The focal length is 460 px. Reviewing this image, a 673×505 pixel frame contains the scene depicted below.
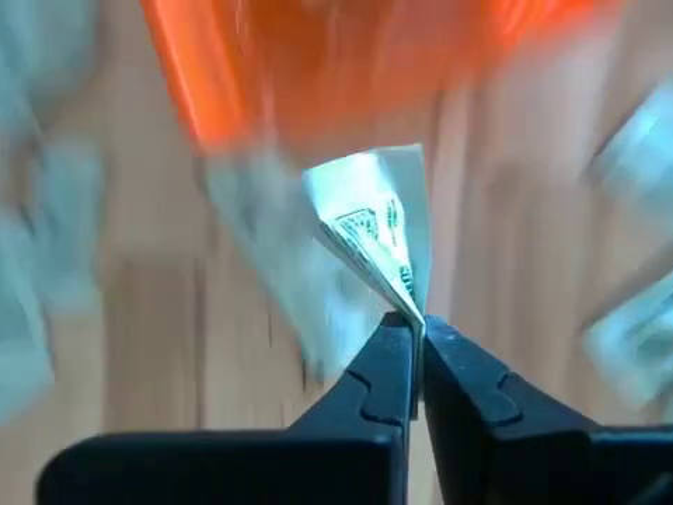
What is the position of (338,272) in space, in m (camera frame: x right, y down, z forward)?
(0.001, 0.008, 0.171)

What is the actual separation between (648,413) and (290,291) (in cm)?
13.8

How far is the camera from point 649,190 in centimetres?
15.3

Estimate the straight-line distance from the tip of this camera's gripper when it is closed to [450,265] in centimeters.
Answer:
6.4

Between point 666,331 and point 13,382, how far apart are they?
0.25 meters

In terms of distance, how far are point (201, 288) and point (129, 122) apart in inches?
2.75

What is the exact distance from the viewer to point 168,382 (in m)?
0.18

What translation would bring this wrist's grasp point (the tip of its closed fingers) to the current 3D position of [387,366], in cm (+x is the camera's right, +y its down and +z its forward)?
(-1.1, 0.0, -3.1)

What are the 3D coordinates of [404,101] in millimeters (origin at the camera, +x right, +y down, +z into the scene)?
(25, -55, 166)

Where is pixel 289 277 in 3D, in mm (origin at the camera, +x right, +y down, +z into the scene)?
(-17, 9, 174)

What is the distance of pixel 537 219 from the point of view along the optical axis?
160 millimetres

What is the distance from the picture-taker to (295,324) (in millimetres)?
174

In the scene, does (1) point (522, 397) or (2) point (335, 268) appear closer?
(1) point (522, 397)

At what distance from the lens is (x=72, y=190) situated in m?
0.19

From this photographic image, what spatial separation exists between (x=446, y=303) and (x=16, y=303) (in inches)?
6.61

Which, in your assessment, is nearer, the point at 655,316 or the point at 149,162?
the point at 655,316

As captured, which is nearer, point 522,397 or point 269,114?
point 522,397

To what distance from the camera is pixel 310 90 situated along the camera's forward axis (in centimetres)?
17.0

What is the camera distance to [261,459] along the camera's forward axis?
0.04 m

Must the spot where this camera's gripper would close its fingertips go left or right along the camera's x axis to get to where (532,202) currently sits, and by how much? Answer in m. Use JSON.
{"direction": "right", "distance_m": 0.051}

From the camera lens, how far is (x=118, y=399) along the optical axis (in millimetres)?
186

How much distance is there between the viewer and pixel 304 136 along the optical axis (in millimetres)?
173

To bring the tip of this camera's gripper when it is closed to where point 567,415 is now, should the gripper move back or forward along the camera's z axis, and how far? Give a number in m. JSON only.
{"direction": "back", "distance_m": 0.049}

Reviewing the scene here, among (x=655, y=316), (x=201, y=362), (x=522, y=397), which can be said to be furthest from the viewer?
(x=201, y=362)

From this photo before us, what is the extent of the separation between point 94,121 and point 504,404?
0.18 m

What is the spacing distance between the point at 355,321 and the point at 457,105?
0.09 m

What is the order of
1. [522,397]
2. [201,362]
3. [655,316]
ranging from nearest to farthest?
[522,397] → [655,316] → [201,362]
